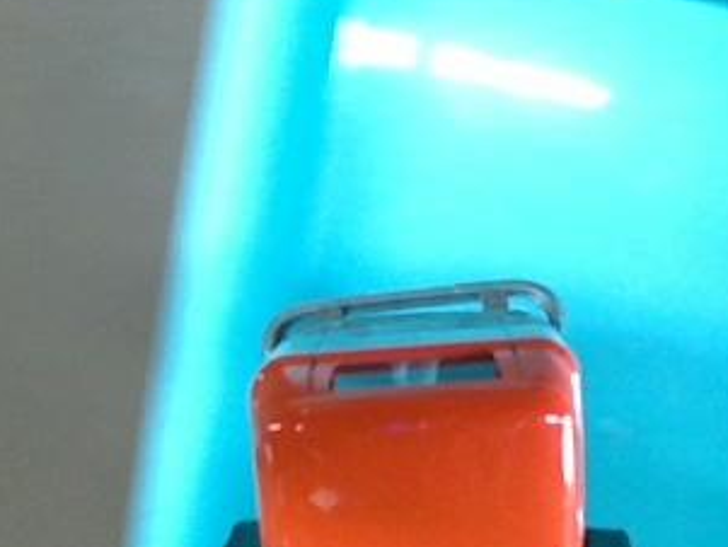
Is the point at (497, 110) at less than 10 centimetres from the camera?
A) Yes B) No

B) No

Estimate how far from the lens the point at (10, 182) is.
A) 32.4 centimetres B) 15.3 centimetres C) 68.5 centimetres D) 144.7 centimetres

A) 32.4 centimetres

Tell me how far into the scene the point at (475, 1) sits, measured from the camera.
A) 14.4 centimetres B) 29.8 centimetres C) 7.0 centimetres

B) 29.8 centimetres

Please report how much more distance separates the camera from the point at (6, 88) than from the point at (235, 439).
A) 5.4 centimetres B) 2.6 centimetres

A) 5.4 centimetres

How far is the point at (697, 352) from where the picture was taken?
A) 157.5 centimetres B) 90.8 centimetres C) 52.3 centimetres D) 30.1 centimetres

D) 30.1 centimetres

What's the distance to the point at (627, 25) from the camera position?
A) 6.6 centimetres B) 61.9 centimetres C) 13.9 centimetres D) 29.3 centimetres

D) 29.3 centimetres

